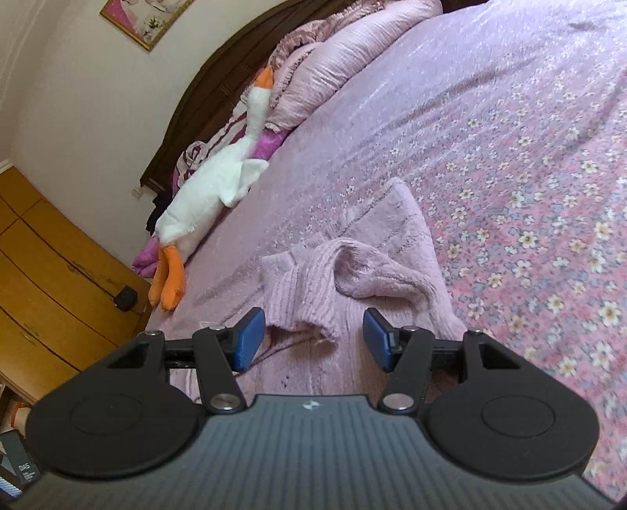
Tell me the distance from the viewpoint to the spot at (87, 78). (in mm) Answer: 1452 millimeters
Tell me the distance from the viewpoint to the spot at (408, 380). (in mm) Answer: 65 millimeters
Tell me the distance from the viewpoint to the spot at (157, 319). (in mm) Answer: 935 millimeters
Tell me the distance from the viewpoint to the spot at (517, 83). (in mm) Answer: 212 millimeters
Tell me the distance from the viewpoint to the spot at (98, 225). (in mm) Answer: 2140 millimeters
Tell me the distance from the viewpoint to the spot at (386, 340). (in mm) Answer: 97 millimeters
